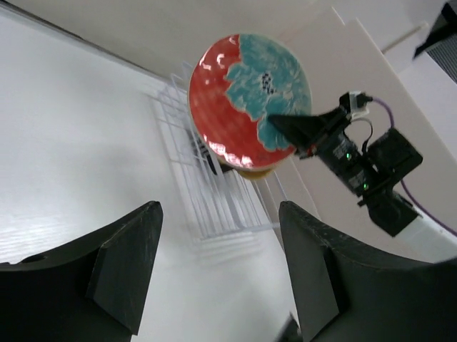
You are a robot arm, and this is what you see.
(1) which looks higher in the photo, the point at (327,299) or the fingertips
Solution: the fingertips
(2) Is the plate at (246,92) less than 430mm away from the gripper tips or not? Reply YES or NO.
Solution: YES
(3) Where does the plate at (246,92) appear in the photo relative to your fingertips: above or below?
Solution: above
